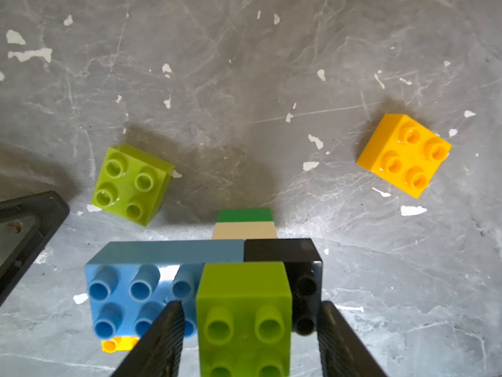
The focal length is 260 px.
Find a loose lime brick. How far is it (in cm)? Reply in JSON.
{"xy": [131, 183], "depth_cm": 13.6}
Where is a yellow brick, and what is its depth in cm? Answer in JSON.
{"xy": [404, 154], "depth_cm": 13.6}
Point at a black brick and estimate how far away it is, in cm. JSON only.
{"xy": [284, 250], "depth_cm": 10.9}
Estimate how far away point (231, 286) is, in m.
0.09
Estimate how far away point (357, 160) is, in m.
0.16
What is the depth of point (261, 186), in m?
0.16
